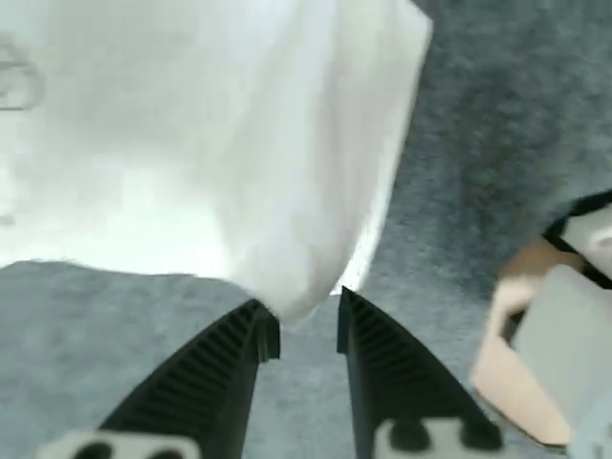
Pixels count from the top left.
Question: please estimate depth for pixel x=556, y=222
I need it in centimeters.
Answer: 16.8

Question: please estimate depth for the white shirt @ x=192, y=143
I need it in centimeters.
Answer: 16.1

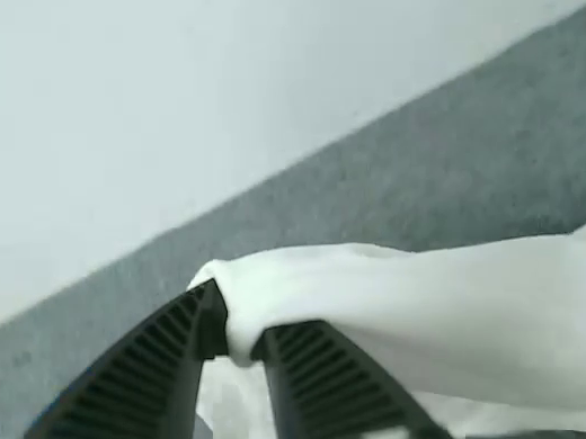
Question: please estimate depth for the pale wall @ x=132, y=70
I need it in centimeters.
Answer: 41.3

Question: please estimate depth for pixel x=566, y=56
I need it in centimeters.
Answer: 49.4

